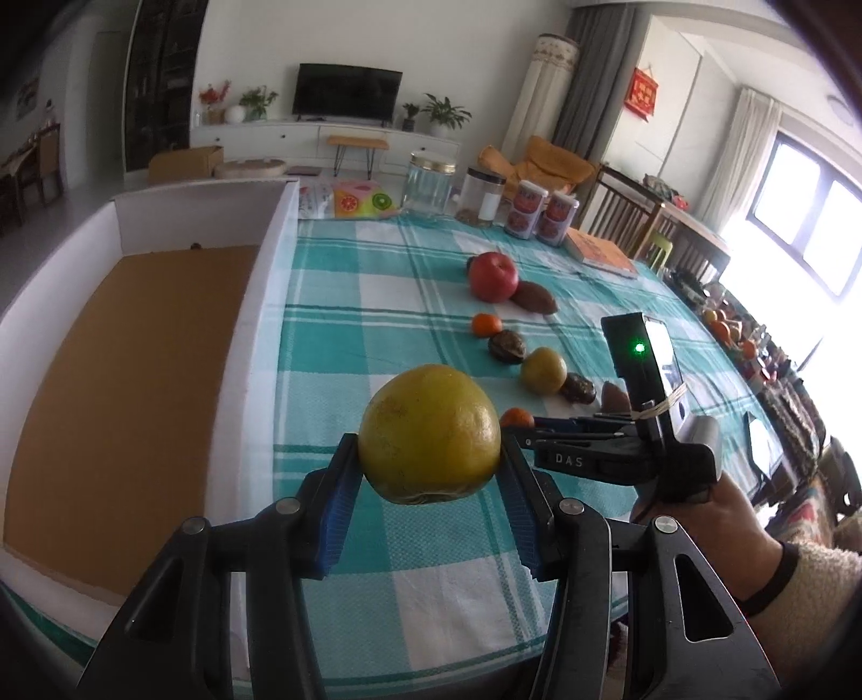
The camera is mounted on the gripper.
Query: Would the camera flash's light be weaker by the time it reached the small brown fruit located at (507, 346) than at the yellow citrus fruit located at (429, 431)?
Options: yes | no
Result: yes
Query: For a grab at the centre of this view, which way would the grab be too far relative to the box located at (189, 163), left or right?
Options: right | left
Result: right
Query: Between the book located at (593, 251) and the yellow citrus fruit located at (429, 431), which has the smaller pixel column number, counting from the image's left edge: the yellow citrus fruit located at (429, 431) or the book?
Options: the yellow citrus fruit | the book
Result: the yellow citrus fruit
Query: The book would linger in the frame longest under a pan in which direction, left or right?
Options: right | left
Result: right
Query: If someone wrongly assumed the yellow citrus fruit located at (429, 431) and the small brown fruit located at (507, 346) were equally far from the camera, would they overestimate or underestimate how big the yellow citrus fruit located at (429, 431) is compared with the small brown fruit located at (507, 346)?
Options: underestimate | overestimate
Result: overestimate
